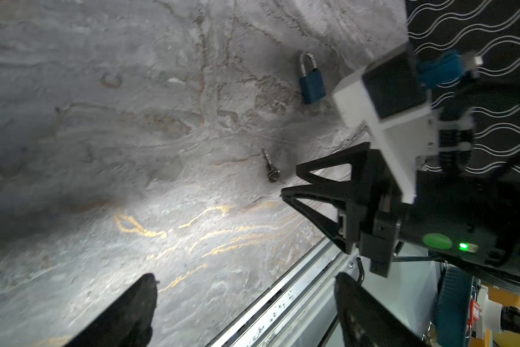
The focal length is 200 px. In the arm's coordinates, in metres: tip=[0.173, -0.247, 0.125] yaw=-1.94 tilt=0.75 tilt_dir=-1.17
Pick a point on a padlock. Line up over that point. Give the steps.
Padlock: at (311, 81)
Where the gripper would land: (176, 232)
Offset right in the picture ~ 0.172 m
Offset up in the picture ~ 0.167 m
Picture right, in the arm's axes = (cos(yaw), sin(yaw)) = (cos(-1.94), sin(-1.94)) = (-0.361, -0.933)
Picture up, in the arm's axes = (-sin(yaw), cos(yaw)) = (0.933, -0.361)
Move = offset right * picture right + offset up * picture up = 0.172 * (-0.361, -0.933) + 0.167 * (0.933, -0.361) = (0.094, -0.221) m
New position = tip + move = (0.173, -0.247) + (0.094, -0.221) = (0.267, -0.468) m
Length of the move = sqrt(0.094**2 + (-0.221)**2) = 0.240 m
Lined up already (within 0.02 m)? 0.240 >= 0.02, so no
